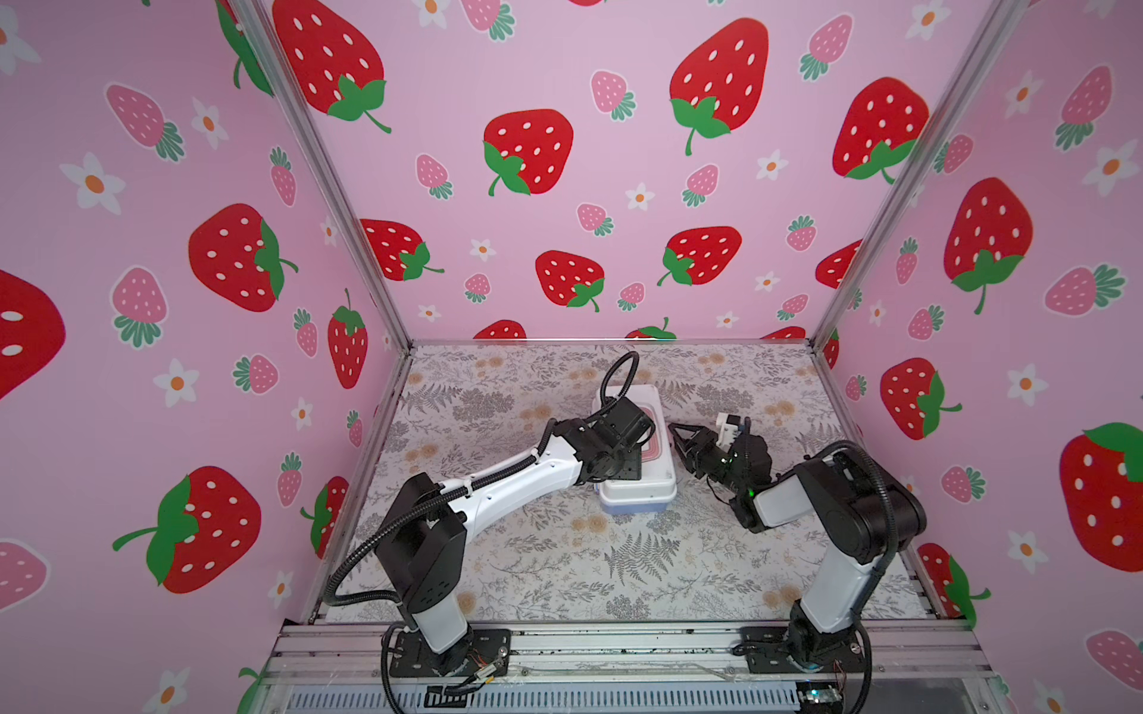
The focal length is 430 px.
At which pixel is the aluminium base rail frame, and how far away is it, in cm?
(902, 648), 77.4 cm
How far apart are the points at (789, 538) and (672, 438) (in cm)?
31.0
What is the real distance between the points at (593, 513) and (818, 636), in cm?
44.3
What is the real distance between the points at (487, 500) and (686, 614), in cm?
52.0
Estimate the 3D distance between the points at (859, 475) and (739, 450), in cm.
20.7
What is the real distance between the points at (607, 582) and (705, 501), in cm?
27.2
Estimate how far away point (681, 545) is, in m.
0.883
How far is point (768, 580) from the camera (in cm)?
83.5
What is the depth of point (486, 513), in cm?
48.3
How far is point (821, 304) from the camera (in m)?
1.183
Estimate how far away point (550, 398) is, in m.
1.120
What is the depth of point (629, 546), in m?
0.876
